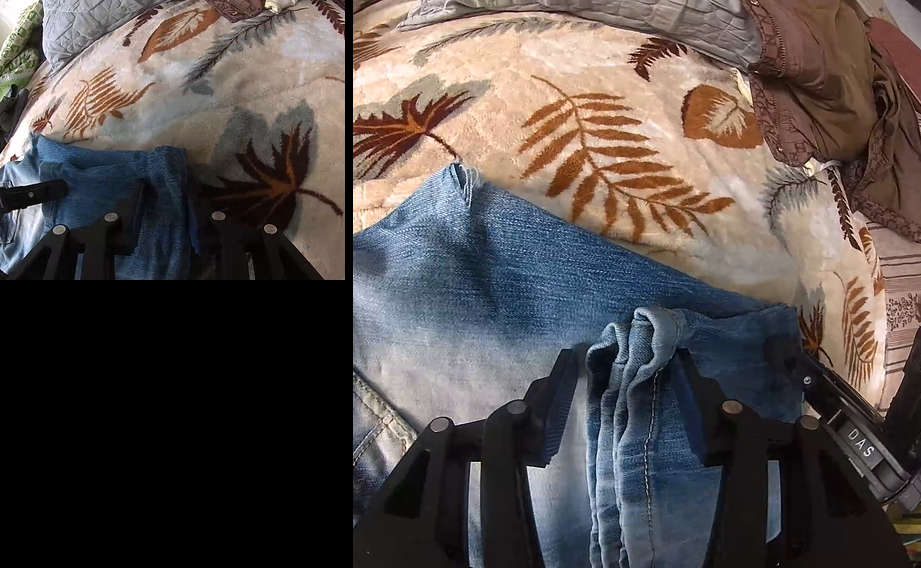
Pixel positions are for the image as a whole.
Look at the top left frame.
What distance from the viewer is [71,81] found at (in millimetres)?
314

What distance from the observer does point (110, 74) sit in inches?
9.91

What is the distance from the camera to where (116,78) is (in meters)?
0.24

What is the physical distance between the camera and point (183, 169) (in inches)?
4.31

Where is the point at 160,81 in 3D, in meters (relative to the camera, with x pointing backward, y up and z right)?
(-0.185, 0.064, -0.013)

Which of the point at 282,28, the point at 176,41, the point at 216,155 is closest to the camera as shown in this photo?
the point at 216,155

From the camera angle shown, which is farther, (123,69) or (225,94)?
(123,69)

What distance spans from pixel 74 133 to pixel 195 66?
0.17 m

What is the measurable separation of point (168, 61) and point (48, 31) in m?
0.43

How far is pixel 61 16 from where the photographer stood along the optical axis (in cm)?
30.5

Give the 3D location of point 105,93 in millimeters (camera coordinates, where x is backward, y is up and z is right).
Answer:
(-229, 67, -94)

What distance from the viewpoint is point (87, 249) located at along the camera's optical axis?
5.3cm

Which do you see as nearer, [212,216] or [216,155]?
[212,216]

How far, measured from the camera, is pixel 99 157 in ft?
0.47

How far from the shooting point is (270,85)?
0.13 meters

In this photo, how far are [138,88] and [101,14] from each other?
278mm

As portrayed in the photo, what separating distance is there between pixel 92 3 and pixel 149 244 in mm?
445
